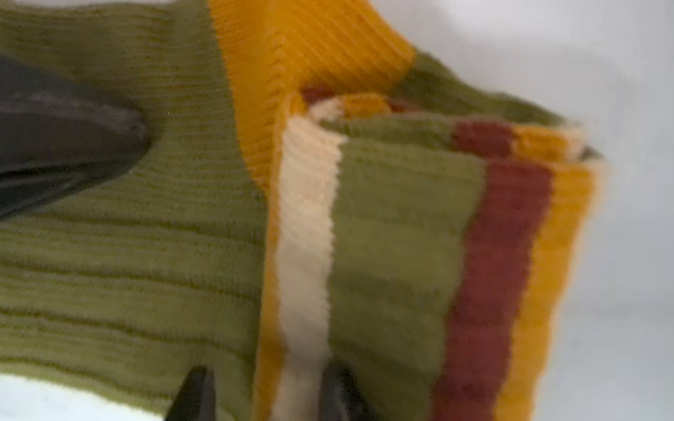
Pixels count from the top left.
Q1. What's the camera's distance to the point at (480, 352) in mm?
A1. 85 mm

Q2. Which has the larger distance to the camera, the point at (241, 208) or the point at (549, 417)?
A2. the point at (549, 417)

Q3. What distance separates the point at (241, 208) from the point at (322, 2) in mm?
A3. 44 mm

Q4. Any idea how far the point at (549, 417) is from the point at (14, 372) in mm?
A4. 125 mm

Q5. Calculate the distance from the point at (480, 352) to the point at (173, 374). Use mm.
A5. 68 mm

